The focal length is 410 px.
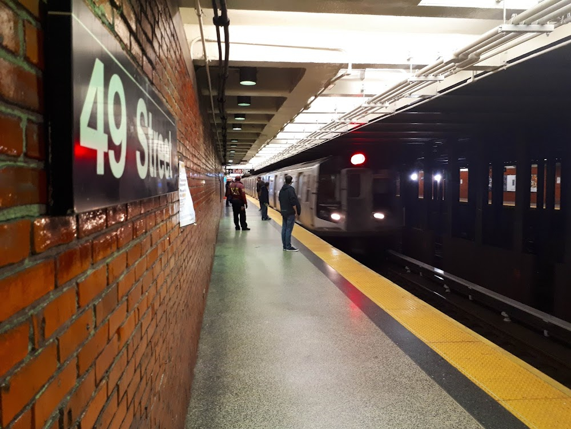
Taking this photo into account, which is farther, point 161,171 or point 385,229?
point 385,229

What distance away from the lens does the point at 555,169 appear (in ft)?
25.4

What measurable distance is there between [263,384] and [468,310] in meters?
5.47

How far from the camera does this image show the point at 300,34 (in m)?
5.39

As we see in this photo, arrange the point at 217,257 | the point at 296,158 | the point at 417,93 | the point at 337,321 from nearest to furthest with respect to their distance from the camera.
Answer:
the point at 337,321
the point at 417,93
the point at 217,257
the point at 296,158

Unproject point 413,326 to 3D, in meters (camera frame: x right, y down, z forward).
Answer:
(1.46, 1.27, 4.64)

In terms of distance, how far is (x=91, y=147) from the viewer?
3.18 feet

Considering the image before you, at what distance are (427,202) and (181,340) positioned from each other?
10.4 m

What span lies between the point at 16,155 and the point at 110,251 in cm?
58

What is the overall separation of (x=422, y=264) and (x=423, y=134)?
127 inches

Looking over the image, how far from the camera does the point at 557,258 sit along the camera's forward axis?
7.82 meters

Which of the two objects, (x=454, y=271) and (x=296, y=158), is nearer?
(x=454, y=271)

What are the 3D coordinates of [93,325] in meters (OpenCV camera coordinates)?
(-0.53, 0.30, 1.12)

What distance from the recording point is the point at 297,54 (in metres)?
5.37

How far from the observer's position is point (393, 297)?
18.7 ft

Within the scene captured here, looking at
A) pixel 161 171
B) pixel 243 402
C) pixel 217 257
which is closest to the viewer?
pixel 161 171

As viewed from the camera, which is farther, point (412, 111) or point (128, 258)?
point (412, 111)

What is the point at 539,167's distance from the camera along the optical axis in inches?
317

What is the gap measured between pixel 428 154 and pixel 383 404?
372 inches

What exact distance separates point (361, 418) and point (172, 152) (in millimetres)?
2327

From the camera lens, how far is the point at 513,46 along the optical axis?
407cm

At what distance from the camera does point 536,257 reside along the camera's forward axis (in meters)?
7.70

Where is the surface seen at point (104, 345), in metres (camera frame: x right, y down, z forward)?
(-0.54, 0.39, 1.21)
